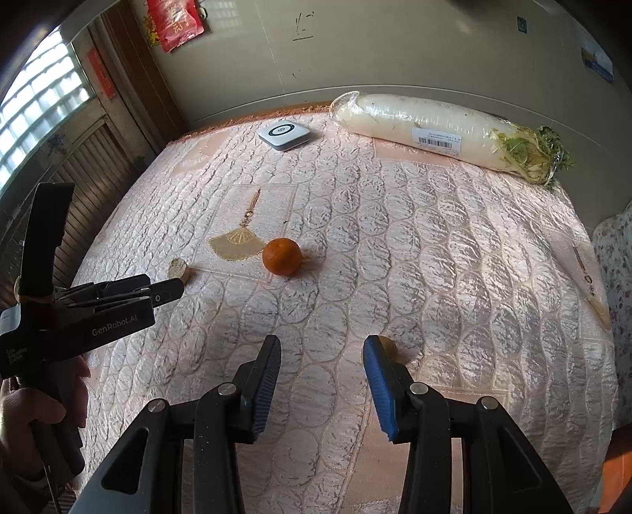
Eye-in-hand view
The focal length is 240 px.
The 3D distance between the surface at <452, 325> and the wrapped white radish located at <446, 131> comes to 9 inches.
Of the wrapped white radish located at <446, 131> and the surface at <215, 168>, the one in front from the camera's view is the wrapped white radish located at <446, 131>.
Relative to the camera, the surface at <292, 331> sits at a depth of 7 inches.
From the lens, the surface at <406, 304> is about 7 inches away.
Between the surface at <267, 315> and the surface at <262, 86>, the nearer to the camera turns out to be the surface at <267, 315>.
